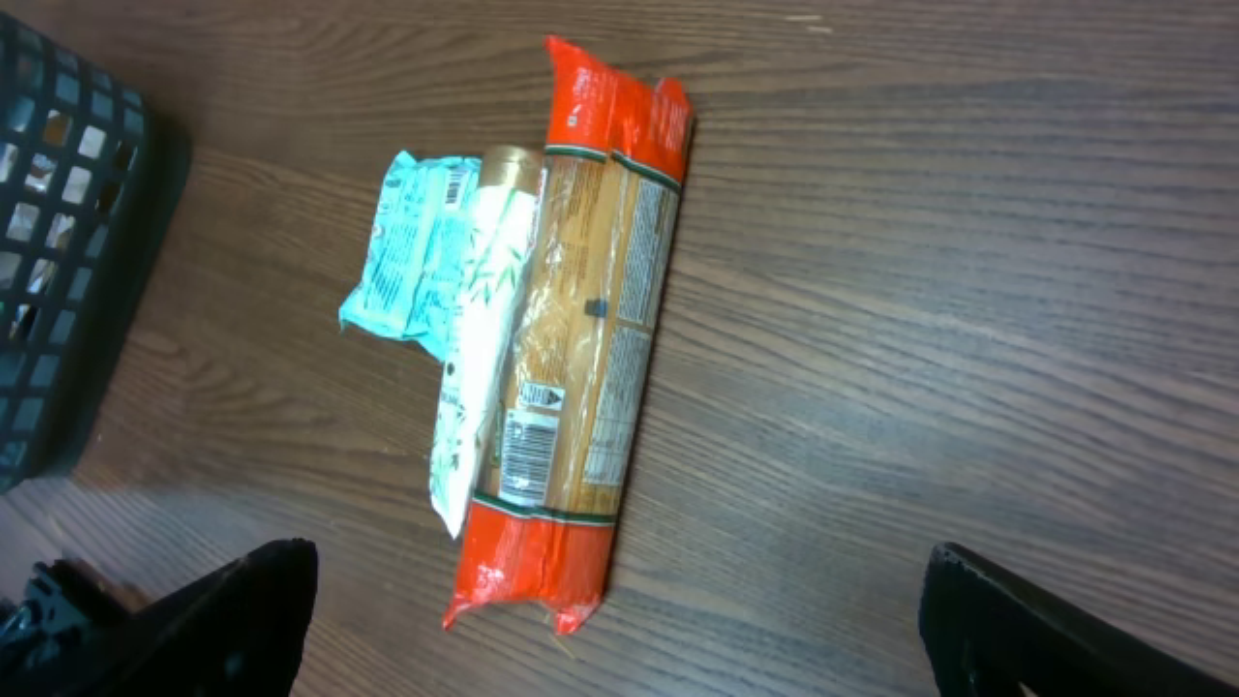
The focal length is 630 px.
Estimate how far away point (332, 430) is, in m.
0.431
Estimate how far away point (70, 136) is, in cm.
44.9
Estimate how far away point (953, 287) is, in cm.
29.4
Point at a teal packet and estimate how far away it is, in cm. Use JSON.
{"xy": [401, 299], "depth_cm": 38.3}
